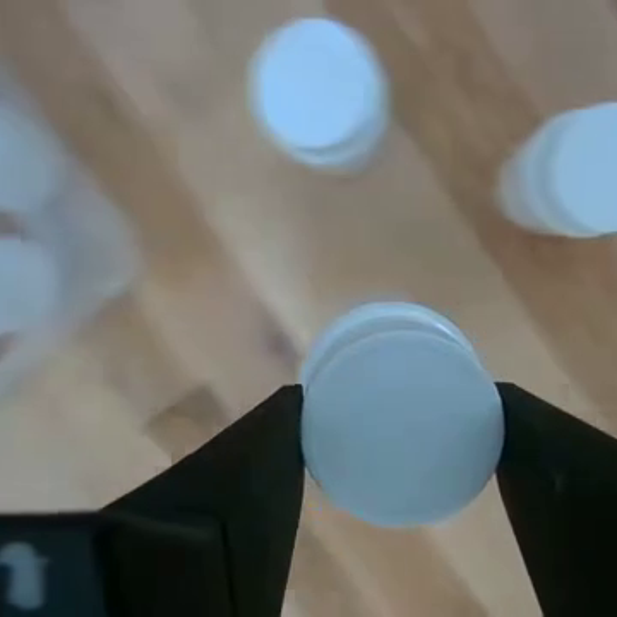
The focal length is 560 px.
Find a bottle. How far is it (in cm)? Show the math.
Position in the image: (592, 177)
Endpoints: (575, 110), (604, 233)
Size in pixels = sqrt((604 - 575)**2 + (233 - 110)**2) = 126 px
Actual size ~ 3.5 cm
Distance = focal length * actual size / size in pixels = 560 * 3.5 / 126 = 15.6 cm
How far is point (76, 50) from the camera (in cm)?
22.7
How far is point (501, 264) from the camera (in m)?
0.227
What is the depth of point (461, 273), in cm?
22.9
